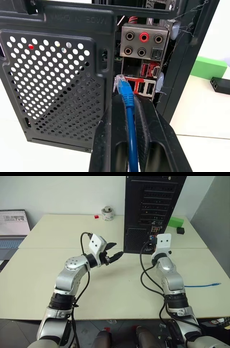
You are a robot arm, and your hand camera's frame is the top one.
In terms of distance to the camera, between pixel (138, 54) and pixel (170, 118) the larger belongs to pixel (170, 118).
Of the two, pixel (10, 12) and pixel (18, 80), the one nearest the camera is pixel (10, 12).
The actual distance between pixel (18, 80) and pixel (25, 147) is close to 0.115 m.
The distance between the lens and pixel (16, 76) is 0.150 m.
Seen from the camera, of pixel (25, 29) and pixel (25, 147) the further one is pixel (25, 147).
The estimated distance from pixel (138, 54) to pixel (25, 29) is 0.101 m.
